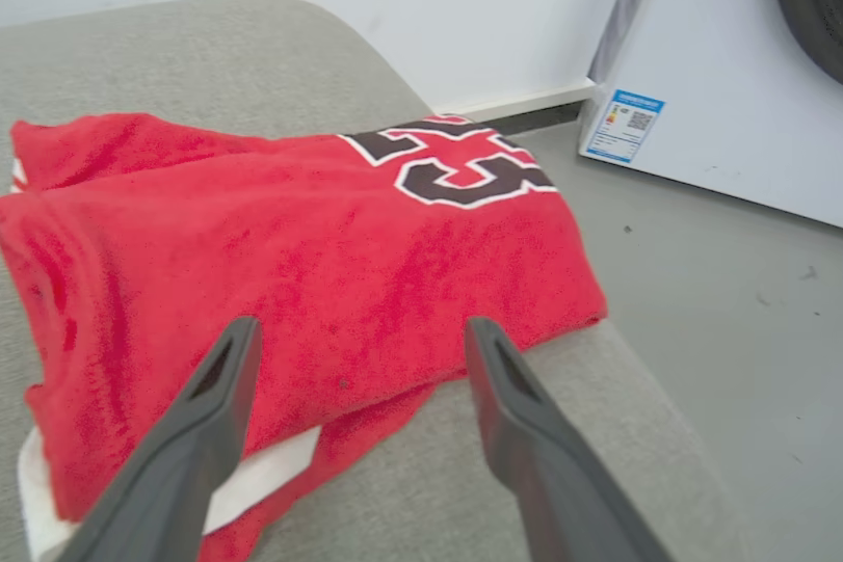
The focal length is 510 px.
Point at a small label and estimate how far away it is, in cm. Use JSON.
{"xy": [634, 111], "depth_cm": 78.1}
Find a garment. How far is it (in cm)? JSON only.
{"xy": [371, 236], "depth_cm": 18.3}
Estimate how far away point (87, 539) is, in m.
0.061
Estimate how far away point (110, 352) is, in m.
0.145
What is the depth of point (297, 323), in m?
0.164
